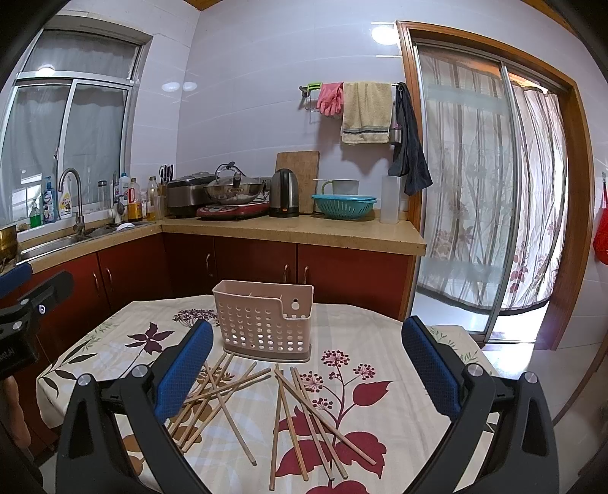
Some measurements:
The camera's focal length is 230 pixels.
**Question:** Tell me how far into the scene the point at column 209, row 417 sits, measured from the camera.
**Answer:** about 0.274m

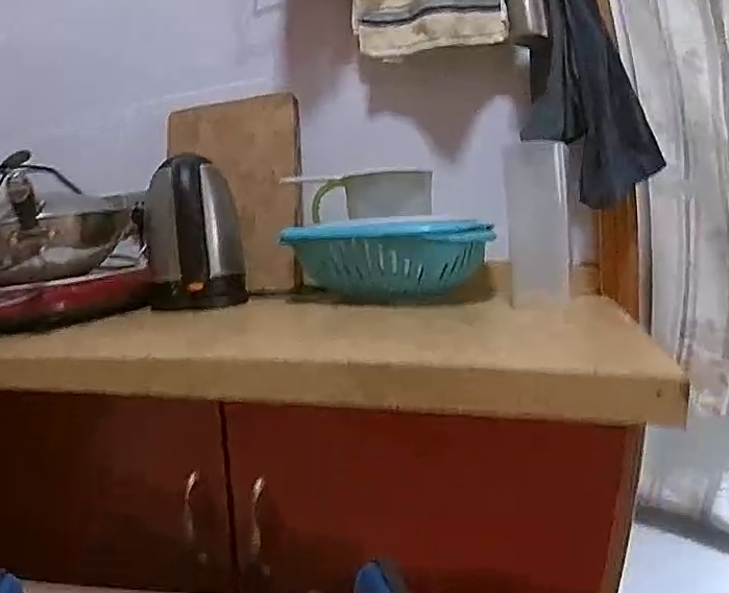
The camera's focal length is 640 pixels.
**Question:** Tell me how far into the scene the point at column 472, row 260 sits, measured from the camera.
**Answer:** about 0.893m

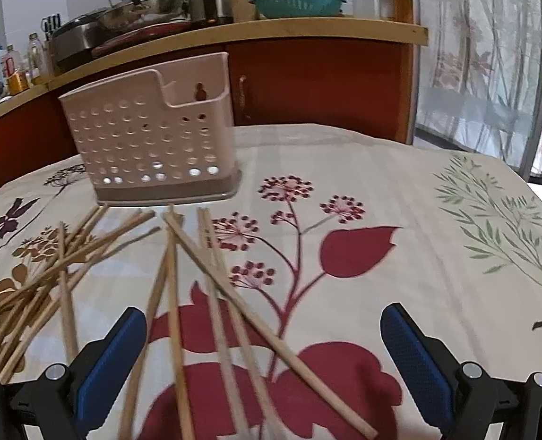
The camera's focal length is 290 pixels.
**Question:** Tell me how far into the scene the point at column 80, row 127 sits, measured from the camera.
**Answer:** about 0.254m

